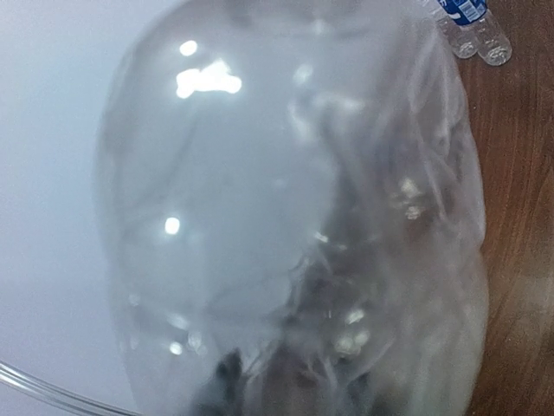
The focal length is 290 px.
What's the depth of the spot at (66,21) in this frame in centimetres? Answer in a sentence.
The distance from the camera to the spot at (66,21) is 37.7 cm.
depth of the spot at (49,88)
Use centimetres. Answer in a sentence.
Relative to the camera, the spot at (49,88) sits at a depth of 38.4 cm.
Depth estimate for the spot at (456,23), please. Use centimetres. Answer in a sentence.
By my estimate, the spot at (456,23) is 33.9 cm from the camera.
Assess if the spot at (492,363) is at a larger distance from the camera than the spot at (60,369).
No.
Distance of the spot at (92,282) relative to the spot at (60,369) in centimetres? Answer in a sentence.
The spot at (60,369) and the spot at (92,282) are 21.3 cm apart.
